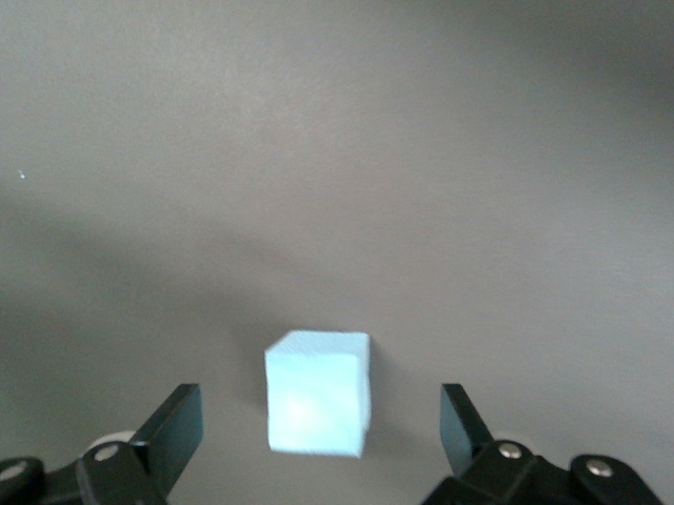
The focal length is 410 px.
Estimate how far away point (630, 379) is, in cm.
27.9
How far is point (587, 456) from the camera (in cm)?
10.0
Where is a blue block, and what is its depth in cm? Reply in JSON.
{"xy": [317, 392], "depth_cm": 24.1}
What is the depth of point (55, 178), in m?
0.331
